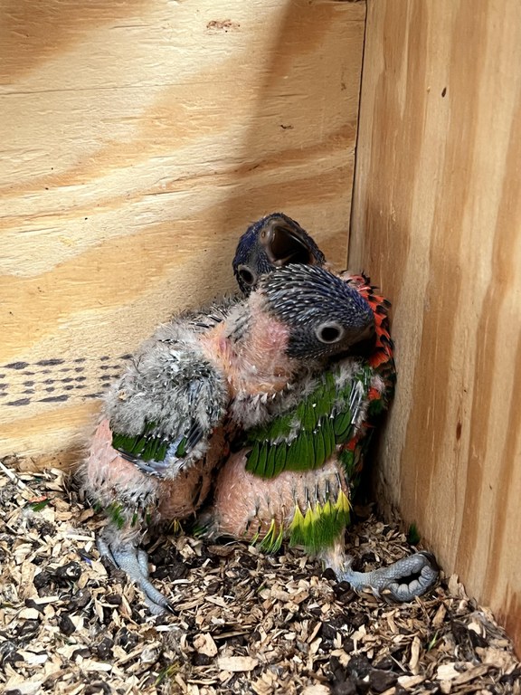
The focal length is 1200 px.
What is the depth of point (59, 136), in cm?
43.6
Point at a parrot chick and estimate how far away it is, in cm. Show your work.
Pixel: (313, 447)
Opposite edges: (291, 222), (337, 577)
Span in the image = sqrt((337 - 291)**2 + (577 - 222)**2) = 358 px
Real span ~ 13.5 cm
Distance = focal length * real span / span in the image = 1200 * 13.5 / 358 = 45.3 cm
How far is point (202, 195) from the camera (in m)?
0.464
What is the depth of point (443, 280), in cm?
41.2
